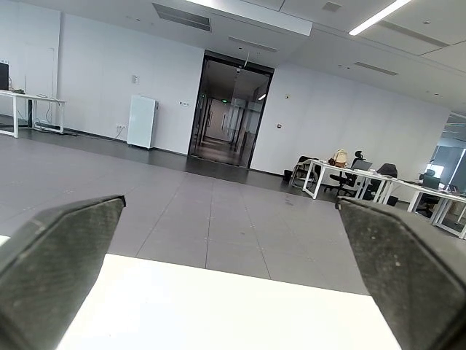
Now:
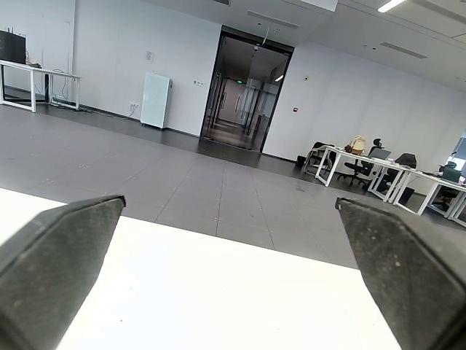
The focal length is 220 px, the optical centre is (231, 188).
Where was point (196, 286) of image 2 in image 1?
[181, 325]
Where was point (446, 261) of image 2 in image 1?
on the gripper
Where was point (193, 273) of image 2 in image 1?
[178, 311]
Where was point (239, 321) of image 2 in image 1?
out of view
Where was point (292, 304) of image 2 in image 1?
[279, 335]
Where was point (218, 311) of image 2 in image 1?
out of view
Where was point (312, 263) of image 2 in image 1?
[298, 288]
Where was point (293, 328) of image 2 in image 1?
out of view
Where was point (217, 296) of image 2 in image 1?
[203, 334]
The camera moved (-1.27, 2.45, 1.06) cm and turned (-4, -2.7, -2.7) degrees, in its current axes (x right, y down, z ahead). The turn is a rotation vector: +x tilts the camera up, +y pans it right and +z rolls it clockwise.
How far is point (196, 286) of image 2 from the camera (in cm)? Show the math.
Match in image 1: (181, 325)
Lens distortion: small
Without the rotation = (181, 325) rotated by (4, 2.7, 2.7) degrees = (188, 301)
Disparity in y = 301 - 286 = 15 px
Pixels from centre = 301 - 188 = 113 px
Depth = (focal length × move down - pixels from centre × move ahead) / disparity = (220 × 2.45 - 113 × 1.06) / 15 = (539 - 119.78) / 15 = 419.22 / 15 = 27.9 cm
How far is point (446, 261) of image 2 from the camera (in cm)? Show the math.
Match in image 1: it moves with the camera, so can't triangulate
Estimated depth ≈ 5.0 cm
